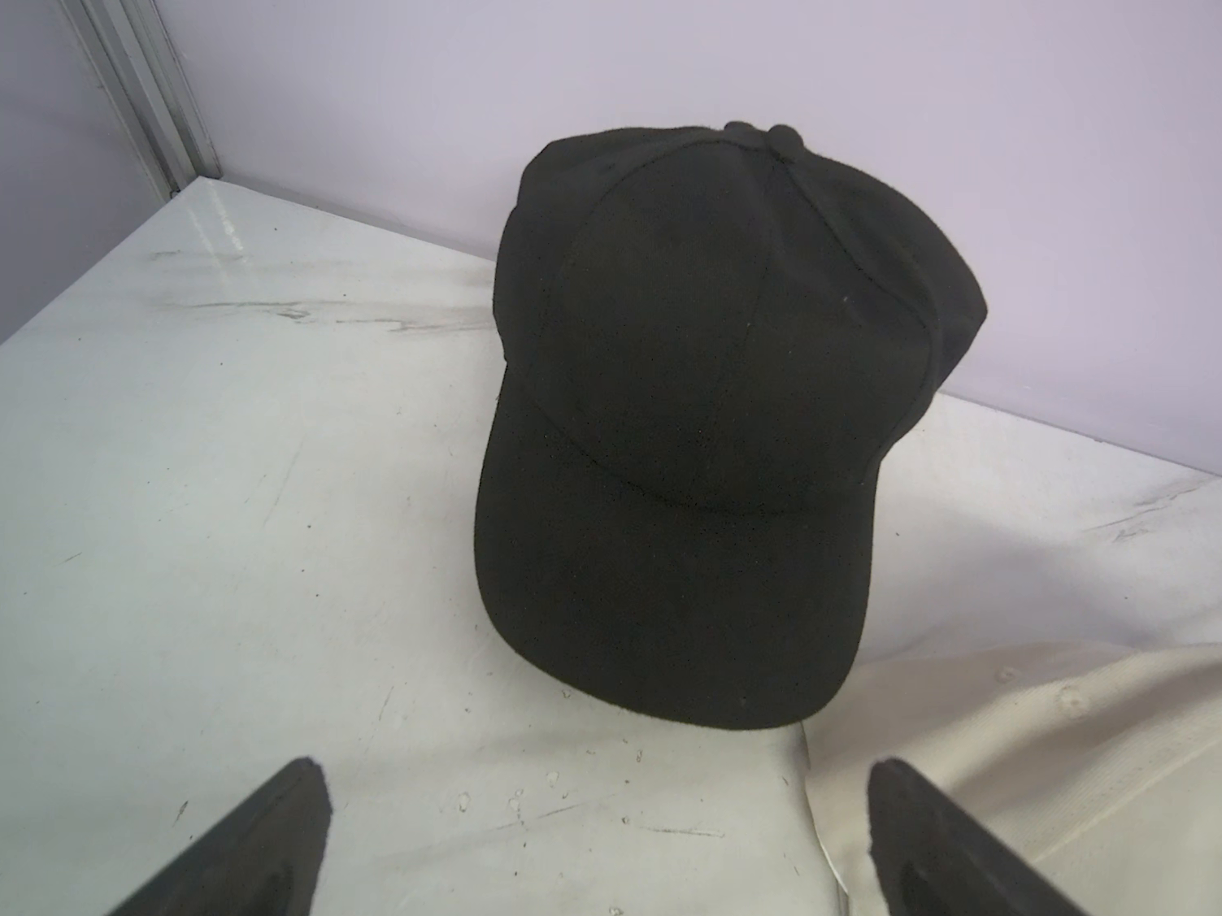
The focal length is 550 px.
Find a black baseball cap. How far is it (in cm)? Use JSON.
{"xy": [704, 421], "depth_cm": 20.4}
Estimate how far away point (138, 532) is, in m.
0.242
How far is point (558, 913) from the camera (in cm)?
19.1
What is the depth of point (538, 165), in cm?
24.6
